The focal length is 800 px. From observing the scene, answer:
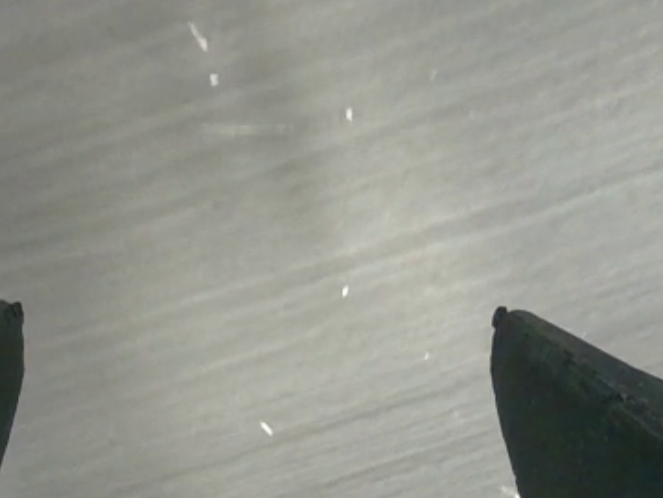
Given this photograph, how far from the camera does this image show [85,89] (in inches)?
12.17

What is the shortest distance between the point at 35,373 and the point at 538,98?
0.238 meters

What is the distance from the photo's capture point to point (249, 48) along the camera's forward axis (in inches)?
12.28

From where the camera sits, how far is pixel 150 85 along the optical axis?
0.311 metres

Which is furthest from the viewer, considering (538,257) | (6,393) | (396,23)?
(538,257)

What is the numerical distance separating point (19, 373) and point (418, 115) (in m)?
0.216

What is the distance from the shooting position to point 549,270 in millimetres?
342

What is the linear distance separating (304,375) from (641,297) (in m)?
0.147

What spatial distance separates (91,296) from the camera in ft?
1.072

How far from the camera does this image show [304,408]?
1.134 ft

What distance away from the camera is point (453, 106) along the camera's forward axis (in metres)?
0.324

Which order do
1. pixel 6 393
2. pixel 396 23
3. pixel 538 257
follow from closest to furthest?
pixel 6 393 < pixel 396 23 < pixel 538 257

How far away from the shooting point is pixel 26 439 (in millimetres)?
337

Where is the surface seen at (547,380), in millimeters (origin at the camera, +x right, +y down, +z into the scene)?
(33, 20, 124)

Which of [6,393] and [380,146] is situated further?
[380,146]

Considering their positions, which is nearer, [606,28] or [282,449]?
[606,28]

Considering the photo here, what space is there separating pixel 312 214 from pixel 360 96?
0.169ft

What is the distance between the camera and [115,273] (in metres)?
0.326

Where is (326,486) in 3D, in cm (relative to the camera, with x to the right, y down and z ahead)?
(-0.3, 10.4, 35.4)

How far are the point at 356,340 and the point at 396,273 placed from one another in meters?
0.033

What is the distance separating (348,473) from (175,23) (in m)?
0.205

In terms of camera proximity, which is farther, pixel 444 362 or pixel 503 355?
pixel 444 362

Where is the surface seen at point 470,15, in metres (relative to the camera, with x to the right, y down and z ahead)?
(0.054, -0.092, 0.317)
